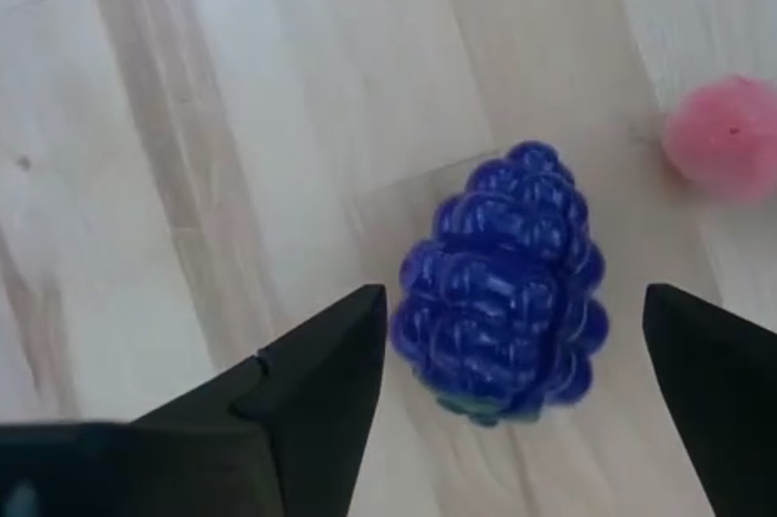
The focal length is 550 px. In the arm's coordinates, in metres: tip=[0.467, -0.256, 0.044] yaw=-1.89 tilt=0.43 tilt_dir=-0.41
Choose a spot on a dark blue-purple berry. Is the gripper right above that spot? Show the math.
Dark blue-purple berry: at (509, 281)
Going straight down, the gripper lands at: (520, 313)
Gap right in the picture: about -0.002 m
Gap up in the picture: about 0.007 m
Picture right, in the arm's axes = (cos(yaw), sin(yaw)) = (cos(-1.89), sin(-1.89)) = (-0.314, -0.949)
Picture up, in the arm's axes = (-sin(yaw), cos(yaw)) = (0.949, -0.314)
Move = gap right * picture right + gap up * picture up = -0.002 * (-0.314, -0.949) + 0.007 * (0.949, -0.314) = (0.007, 0.000) m
New position = tip + move = (0.467, -0.256) + (0.007, 0.000) = (0.474, -0.256) m
Length of the move = sqrt(0.007^2 + 0.000^2) = 0.007 m
Lined up (within 0.02 m)? 0.007 < 0.02, so yes
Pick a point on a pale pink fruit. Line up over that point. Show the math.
Pale pink fruit: at (732, 132)
Going straight down, the gripper lands at: (520, 313)
Gap right in the picture: about 0.053 m
Gap up in the picture: about 0.041 m
Picture right, in the arm's axes = (cos(yaw), sin(yaw)) = (cos(-1.89), sin(-1.89)) = (-0.314, -0.949)
Picture up, in the arm's axes = (-sin(yaw), cos(yaw)) = (0.949, -0.314)
Move = gap right * picture right + gap up * picture up = 0.053 * (-0.314, -0.949) + 0.041 * (0.949, -0.314) = (0.022, -0.063) m
New position = tip + move = (0.467, -0.256) + (0.022, -0.063) = (0.489, -0.319) m
Length of the move = sqrt(0.022^2 + (-0.063)^2) = 0.067 m
Lined up to begin with (within 0.02 m)? 0.067 >= 0.02, so no
